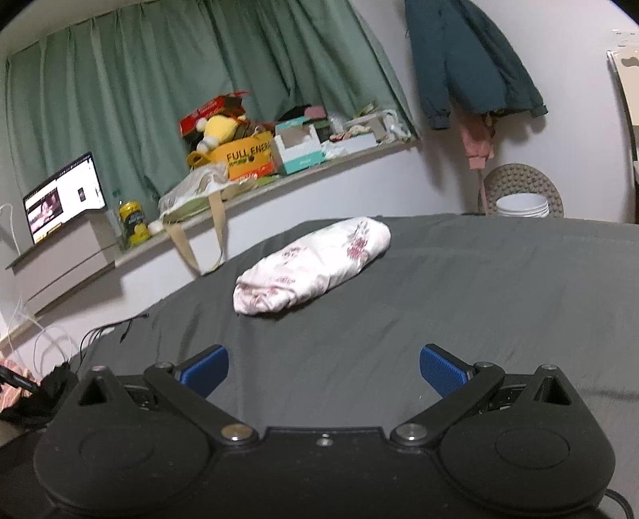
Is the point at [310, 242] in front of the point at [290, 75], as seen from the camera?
yep
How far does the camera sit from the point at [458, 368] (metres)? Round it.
0.10
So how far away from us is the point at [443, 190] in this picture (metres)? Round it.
1.38
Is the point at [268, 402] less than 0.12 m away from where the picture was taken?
nope
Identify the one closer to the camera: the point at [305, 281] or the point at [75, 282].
point at [305, 281]
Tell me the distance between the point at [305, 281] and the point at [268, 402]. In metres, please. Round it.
0.18
